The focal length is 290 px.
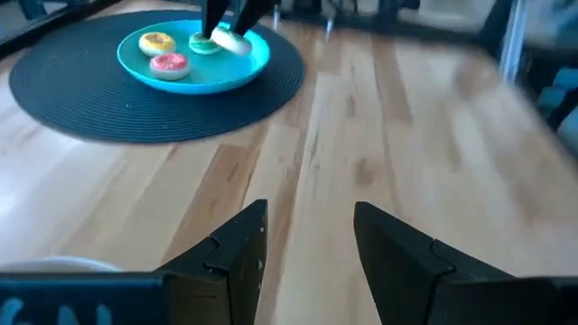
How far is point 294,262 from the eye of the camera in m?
0.228

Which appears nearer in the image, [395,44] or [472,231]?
[472,231]

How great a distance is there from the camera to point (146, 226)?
24.1 cm

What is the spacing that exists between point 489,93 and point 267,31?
1.297 feet

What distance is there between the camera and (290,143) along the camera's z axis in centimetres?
32.9

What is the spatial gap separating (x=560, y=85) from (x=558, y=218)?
48.2cm

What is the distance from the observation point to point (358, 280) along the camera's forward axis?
22.1 centimetres

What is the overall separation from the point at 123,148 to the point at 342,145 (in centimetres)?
23.6

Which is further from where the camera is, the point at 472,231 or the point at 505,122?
the point at 505,122

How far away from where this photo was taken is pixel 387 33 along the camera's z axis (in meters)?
0.597

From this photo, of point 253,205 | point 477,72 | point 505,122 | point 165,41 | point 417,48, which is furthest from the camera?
point 417,48

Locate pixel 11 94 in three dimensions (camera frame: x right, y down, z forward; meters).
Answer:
(-0.344, -0.087, 0.355)

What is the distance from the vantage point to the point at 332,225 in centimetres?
25.5

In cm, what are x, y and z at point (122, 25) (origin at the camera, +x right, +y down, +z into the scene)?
(-30.5, -25.1, 52.2)

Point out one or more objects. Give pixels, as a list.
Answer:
- teal plate [237,74]

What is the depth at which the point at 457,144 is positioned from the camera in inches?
13.78

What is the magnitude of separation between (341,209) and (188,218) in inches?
5.33

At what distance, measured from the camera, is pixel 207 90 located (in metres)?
0.369
